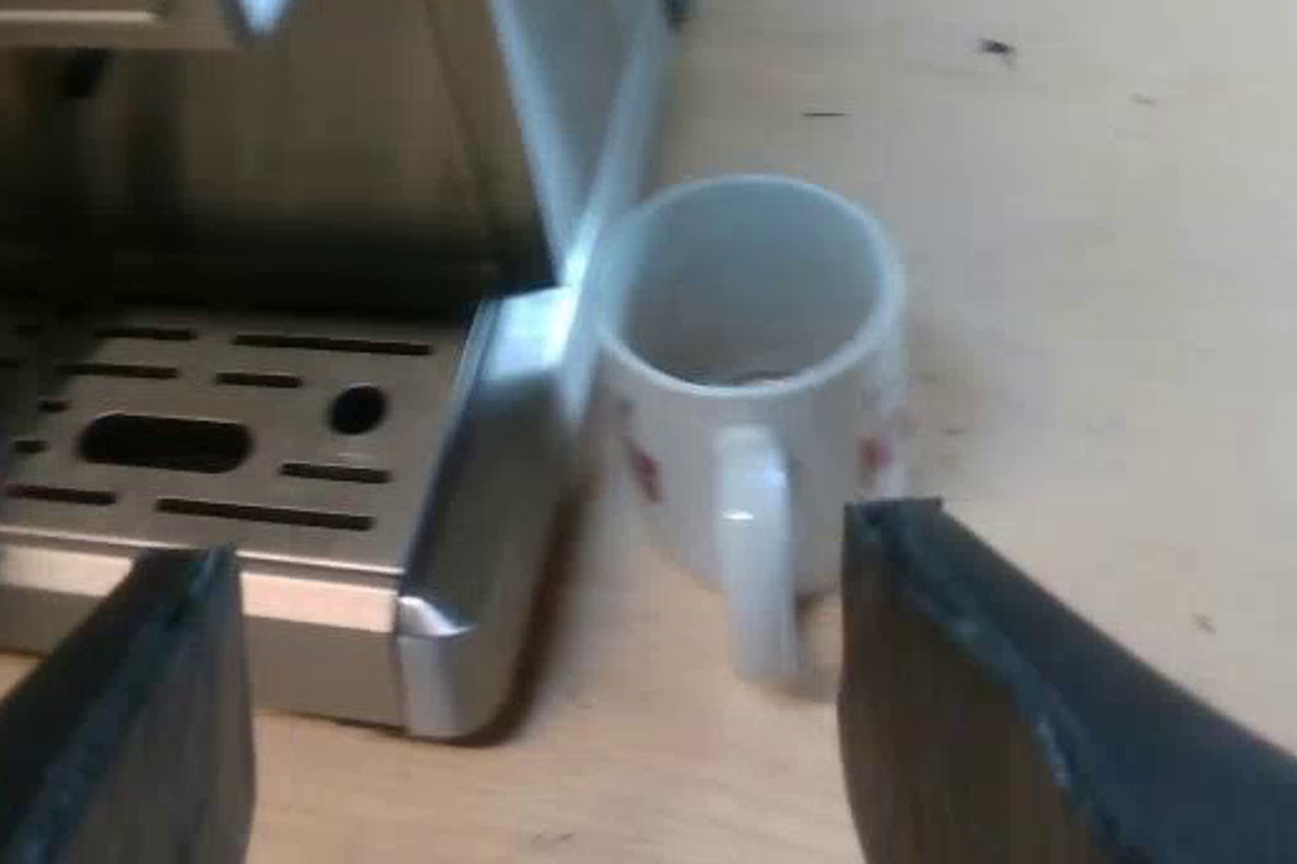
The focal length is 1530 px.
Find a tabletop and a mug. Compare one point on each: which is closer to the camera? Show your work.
Tabletop: at (1094, 109), depth ≈ 56.3 cm
Mug: at (756, 336), depth ≈ 46.1 cm
Compare the depths: 46.1 < 56.3
Closer to the camera: mug
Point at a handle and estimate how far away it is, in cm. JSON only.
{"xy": [761, 550], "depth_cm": 37.0}
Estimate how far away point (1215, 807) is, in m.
0.074
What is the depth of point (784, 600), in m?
0.377
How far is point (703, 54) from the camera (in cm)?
62.3
